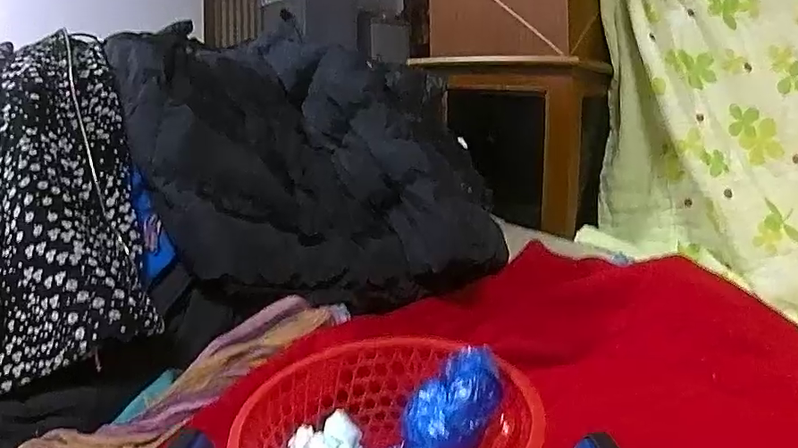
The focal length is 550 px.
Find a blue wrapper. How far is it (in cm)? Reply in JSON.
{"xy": [447, 417], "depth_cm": 42.0}
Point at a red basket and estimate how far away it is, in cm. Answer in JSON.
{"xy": [372, 377], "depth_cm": 51.2}
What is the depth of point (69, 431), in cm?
53.2
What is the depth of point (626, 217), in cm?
118.6
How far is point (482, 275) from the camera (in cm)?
88.8
